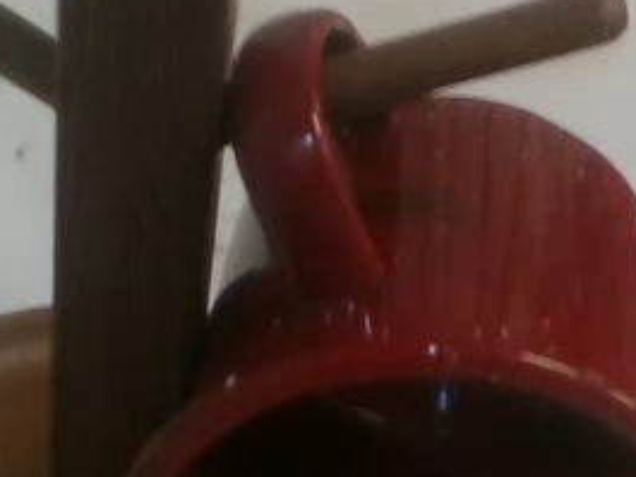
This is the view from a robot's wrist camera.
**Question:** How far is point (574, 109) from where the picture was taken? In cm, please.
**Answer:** 48.4 cm

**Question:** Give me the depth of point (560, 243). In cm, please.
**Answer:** 23.9 cm

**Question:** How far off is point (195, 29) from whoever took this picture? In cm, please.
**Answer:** 20.9 cm

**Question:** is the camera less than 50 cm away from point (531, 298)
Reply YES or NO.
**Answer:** YES

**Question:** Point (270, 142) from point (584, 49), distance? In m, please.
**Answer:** 0.049 m

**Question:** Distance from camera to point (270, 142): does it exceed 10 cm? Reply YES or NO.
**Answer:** YES

